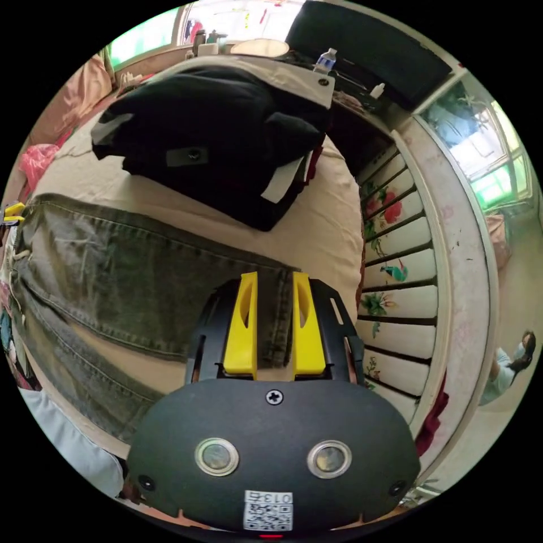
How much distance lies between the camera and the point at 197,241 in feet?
0.695

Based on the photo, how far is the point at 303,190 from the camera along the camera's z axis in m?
0.278

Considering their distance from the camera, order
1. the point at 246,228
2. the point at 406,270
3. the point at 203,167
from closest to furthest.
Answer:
the point at 203,167
the point at 246,228
the point at 406,270

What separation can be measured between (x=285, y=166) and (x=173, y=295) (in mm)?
224

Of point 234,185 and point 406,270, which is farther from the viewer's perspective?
point 406,270

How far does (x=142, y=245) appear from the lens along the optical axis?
186 millimetres

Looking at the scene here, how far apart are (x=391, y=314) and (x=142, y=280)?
0.739 meters

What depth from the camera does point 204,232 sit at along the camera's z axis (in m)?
0.222

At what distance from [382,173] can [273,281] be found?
868 millimetres

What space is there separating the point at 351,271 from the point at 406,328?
40.4cm

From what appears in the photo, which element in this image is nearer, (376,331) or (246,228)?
(246,228)

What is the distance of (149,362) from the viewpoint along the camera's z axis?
179 mm

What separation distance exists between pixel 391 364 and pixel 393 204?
0.666 m

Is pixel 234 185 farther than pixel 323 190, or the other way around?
pixel 323 190

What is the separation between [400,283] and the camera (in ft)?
1.599

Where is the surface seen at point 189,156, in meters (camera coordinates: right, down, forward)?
(-0.105, -0.152, 0.152)

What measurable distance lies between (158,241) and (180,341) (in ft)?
0.482

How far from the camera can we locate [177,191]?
21.7 cm

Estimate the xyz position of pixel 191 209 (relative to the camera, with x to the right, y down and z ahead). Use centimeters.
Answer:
(-12.8, -10.7, 22.1)

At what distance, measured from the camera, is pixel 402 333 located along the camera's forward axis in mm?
432

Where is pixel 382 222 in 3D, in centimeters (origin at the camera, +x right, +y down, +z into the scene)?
(51.9, -25.2, 61.1)

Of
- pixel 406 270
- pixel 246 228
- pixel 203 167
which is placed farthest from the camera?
pixel 406 270

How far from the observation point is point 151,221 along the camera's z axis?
0.196 m
